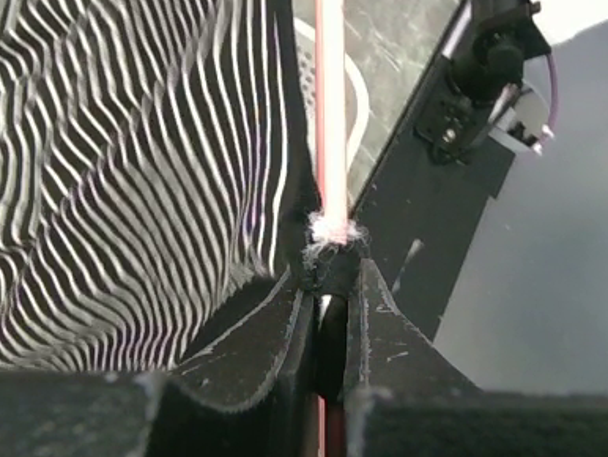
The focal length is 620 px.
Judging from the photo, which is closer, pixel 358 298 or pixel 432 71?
pixel 358 298

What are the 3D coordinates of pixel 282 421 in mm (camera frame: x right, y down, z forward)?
(-2, 19, 61)

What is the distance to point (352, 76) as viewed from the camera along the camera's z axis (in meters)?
0.547

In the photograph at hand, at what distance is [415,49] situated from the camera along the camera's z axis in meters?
0.679

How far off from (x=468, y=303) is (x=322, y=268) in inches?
19.23

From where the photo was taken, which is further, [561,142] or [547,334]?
[561,142]

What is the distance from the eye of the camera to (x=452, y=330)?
1.887 ft

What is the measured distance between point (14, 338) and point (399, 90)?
44.1 cm

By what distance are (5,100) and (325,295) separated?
364 mm

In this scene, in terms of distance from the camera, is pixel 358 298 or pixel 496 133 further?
pixel 496 133

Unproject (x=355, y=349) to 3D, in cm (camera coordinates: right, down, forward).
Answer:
(0.8, 1.7, 9.0)

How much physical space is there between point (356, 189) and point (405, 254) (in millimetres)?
79

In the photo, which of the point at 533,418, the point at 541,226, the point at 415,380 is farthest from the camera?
the point at 541,226

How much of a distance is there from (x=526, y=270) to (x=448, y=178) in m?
0.124

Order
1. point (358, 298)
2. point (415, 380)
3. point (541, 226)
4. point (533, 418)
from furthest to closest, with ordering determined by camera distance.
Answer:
1. point (541, 226)
2. point (358, 298)
3. point (415, 380)
4. point (533, 418)

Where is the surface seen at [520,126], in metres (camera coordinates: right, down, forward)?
(0.241, -0.113, 0.662)

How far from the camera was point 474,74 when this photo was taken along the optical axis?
618 mm

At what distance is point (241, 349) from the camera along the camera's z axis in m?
0.090

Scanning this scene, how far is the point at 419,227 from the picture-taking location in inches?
23.62

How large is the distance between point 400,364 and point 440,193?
1.816 feet

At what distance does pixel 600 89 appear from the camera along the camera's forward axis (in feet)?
2.389

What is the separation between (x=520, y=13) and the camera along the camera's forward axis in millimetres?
523

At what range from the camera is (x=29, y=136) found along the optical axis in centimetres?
40.0
